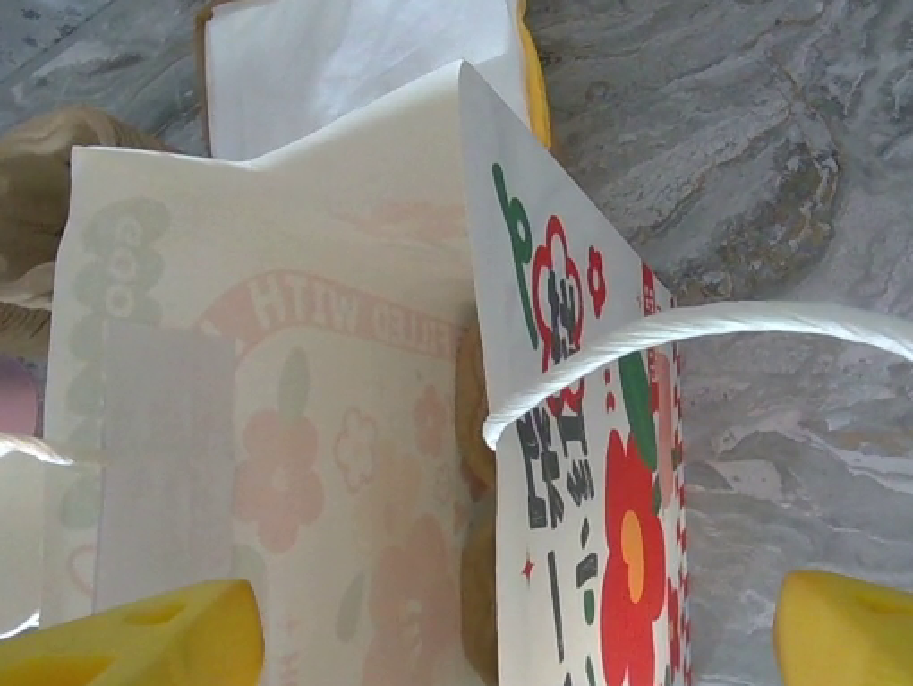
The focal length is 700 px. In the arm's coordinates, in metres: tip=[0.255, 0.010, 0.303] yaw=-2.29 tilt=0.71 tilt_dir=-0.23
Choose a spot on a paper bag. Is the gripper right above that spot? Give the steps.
Paper bag: at (260, 316)
Where the gripper would land: (730, 500)
Gap right in the picture ≈ -0.114 m
Gap up in the picture ≈ 0.065 m
Picture right, in the arm's axes = (cos(yaw), sin(yaw)) = (cos(-2.29), sin(-2.29)) = (-0.659, -0.752)
Picture up, in the arm's axes = (-sin(yaw), cos(yaw)) = (0.752, -0.659)
Move = gap right × picture right + gap up × picture up = -0.114 × (-0.659, -0.752) + 0.065 × (0.752, -0.659) = (0.124, 0.043) m
Goal = tip + move = (0.255, 0.010) + (0.124, 0.043) = (0.379, 0.053) m
Distance to move = √(0.124² + 0.043²) = 0.131 m
Lined up (within 0.02 m)? 0.131 ≥ 0.02, so no
